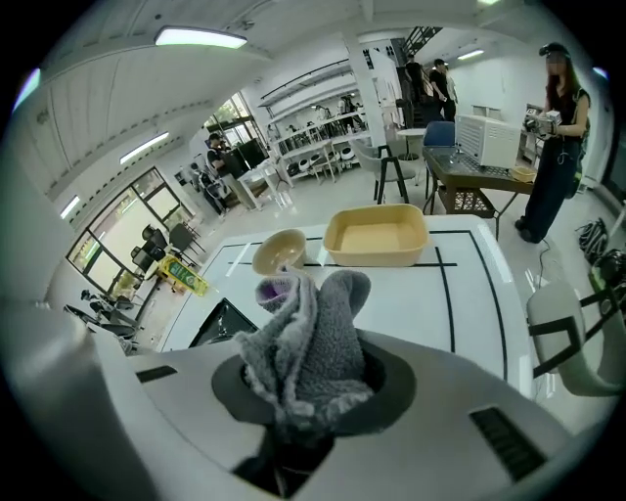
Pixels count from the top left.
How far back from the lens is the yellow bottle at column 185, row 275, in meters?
0.311 m
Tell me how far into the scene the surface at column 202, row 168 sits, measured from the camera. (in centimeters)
371.1 cm
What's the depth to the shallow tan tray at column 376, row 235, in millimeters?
267 mm
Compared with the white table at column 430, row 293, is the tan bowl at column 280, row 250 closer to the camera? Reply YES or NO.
NO
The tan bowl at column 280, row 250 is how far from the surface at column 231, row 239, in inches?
12.2 in
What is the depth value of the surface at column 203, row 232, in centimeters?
358.7 cm
